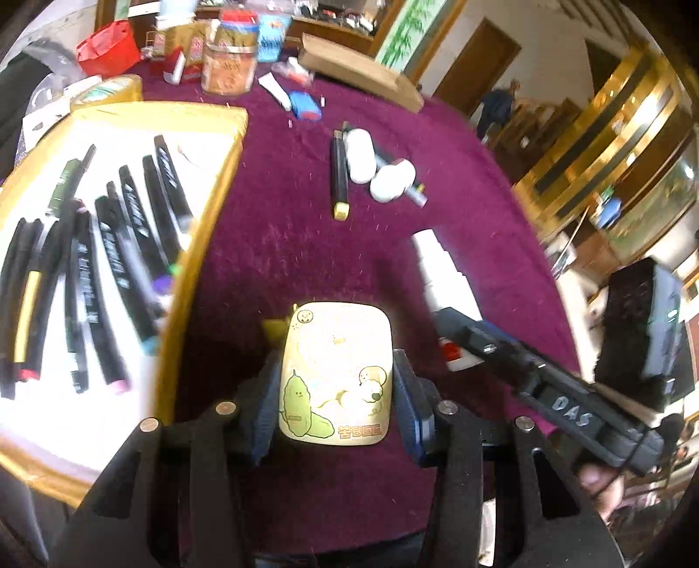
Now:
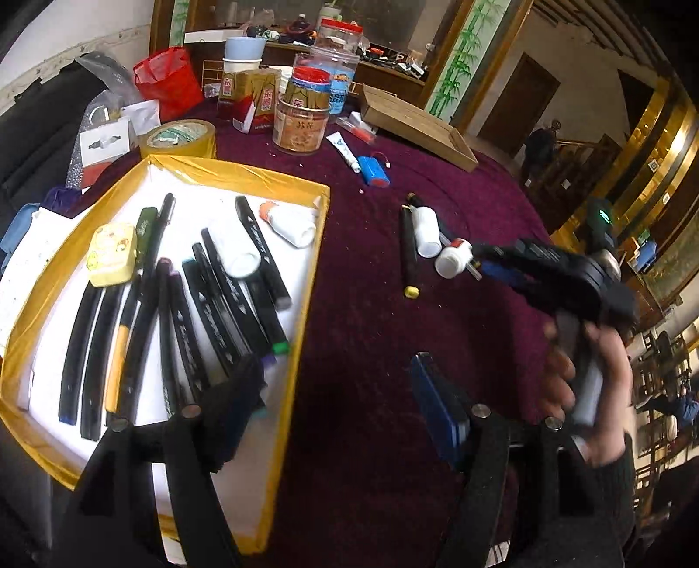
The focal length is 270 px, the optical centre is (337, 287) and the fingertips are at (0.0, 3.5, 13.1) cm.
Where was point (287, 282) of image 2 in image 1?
[193, 202]
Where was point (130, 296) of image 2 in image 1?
[45, 242]
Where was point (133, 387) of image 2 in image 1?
[39, 331]
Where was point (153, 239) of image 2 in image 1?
[71, 185]
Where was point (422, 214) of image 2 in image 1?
[354, 137]
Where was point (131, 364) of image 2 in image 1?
[38, 308]
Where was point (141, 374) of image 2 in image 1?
[47, 316]
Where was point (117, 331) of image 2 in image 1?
[30, 278]
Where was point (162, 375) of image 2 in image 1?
[65, 312]
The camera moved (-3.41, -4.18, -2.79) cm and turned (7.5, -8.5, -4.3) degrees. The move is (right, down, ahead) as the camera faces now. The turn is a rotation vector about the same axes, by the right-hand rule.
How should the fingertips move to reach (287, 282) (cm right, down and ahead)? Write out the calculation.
In image 1: (193, 202)
Lens distortion: too large to triangulate
Estimated depth ≈ 23.5 cm
Right of the camera = (x − centre x) × depth ÷ focal length = (287 − 337) × 23.5 ÷ 270 = -4.4 cm
Down from the camera = (y − centre y) × depth ÷ focal length = (282 − 287) × 23.5 ÷ 270 = -0.4 cm
Offset = (right, down, depth) − fingertips = (-4.4, -0.4, 23.5) − (0.0, 3.5, 13.1) = (-4.4, -3.9, 10.4) cm
Would the fingertips close on that exact spot? no
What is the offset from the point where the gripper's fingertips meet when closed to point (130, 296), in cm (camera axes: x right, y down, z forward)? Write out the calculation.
In image 1: (45, 242)
Lens distortion: too large to triangulate
Estimated depth ≈ 17.3 cm
Right of the camera ≈ -16.9 cm
Down from the camera ≈ 0.7 cm
Offset = (right, down, depth) − fingertips = (-16.9, 0.7, 17.3) − (0.0, 3.5, 13.1) = (-16.9, -2.8, 4.2) cm
Would the fingertips close on that exact spot? no
